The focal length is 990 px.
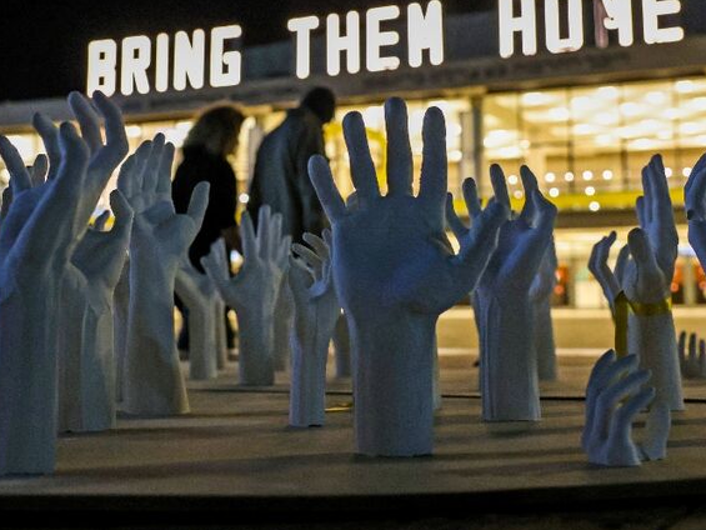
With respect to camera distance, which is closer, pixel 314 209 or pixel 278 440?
pixel 278 440

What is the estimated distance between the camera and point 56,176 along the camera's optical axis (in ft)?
10.7

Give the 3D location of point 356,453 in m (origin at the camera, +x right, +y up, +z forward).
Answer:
(0.01, -0.67, 3.58)

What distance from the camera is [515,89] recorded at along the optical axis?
2426cm

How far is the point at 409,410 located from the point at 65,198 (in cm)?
139

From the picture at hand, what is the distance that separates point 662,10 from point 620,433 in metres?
21.9

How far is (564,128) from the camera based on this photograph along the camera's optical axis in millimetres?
26544

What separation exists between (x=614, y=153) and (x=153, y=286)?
79.0ft

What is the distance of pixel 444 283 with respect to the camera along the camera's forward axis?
3.52 m

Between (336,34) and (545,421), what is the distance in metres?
22.2

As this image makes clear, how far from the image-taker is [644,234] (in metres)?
4.90

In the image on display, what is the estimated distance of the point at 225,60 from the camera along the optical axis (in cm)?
2730

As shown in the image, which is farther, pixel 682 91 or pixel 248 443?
pixel 682 91

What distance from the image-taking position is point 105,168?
3.31 meters

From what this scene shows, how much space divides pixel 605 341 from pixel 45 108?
52.6 feet

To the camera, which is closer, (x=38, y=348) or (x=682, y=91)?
(x=38, y=348)

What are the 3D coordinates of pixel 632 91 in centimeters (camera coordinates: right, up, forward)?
(679, 421, 2430)

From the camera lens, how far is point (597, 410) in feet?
10.8

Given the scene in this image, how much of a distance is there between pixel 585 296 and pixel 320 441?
2272 cm

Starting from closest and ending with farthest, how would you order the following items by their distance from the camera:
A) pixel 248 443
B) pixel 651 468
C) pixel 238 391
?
pixel 651 468
pixel 248 443
pixel 238 391

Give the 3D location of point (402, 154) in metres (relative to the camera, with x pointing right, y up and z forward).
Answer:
(0.18, 0.41, 3.65)

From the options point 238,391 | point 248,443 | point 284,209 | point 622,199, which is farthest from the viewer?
point 622,199

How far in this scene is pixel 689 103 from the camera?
24.4 metres
